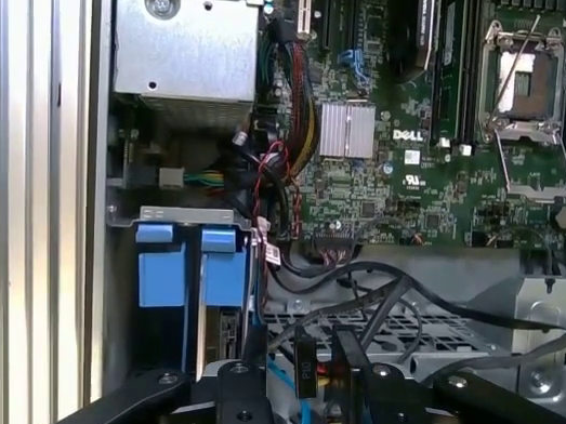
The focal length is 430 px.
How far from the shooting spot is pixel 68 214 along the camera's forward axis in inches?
13.39

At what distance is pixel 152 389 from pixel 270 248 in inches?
7.67

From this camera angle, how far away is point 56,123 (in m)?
0.335

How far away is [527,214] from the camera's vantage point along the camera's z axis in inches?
15.21

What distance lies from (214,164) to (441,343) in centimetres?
21.2

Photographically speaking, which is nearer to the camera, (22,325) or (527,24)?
(22,325)

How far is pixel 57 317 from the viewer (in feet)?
1.121

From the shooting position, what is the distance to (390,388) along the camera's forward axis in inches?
4.35

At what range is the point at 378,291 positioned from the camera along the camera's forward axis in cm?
36.4

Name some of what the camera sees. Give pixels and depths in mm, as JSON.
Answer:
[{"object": "small black connector", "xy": [306, 362], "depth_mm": 162}]

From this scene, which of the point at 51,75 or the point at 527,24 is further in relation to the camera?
the point at 527,24

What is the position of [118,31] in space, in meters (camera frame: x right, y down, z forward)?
(-0.072, -0.079, 0.184)

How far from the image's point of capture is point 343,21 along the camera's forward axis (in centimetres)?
34.4

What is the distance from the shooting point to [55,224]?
0.338m

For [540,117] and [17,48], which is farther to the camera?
[540,117]

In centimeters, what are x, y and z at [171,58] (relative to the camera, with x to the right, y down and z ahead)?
(-5.0, -6.8, 18.8)

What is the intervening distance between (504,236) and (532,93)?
12.6 centimetres

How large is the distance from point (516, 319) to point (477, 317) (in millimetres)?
31
